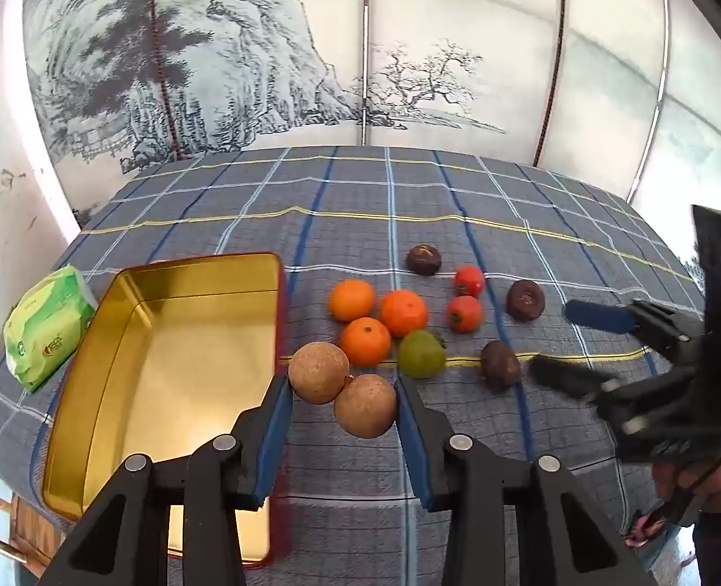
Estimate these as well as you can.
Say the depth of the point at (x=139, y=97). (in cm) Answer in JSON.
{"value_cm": 50.7}

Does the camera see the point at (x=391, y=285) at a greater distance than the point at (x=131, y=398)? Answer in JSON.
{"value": true}

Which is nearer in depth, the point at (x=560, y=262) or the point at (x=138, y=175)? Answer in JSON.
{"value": "point at (x=560, y=262)"}

